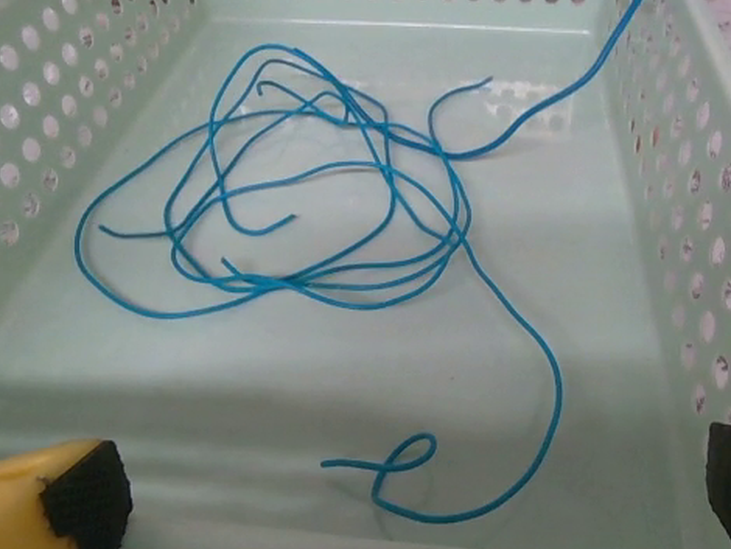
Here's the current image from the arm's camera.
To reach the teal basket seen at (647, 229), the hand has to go right.
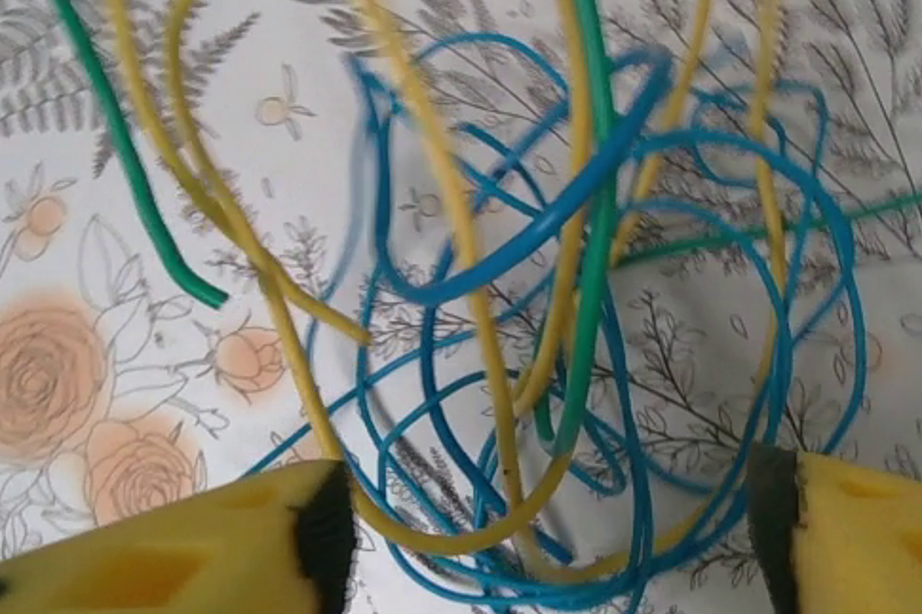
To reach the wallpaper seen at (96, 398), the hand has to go left.
